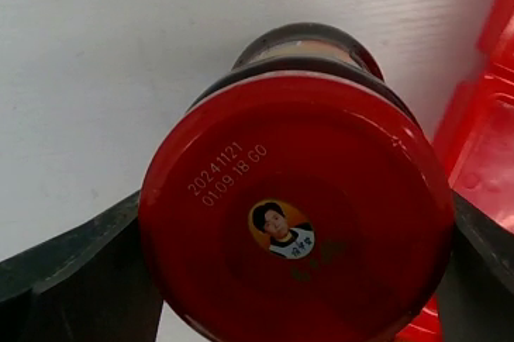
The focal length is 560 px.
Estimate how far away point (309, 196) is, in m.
0.112
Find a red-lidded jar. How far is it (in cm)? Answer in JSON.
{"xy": [296, 213], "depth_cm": 11.3}
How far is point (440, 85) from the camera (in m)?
0.316
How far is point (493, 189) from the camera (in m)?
0.324
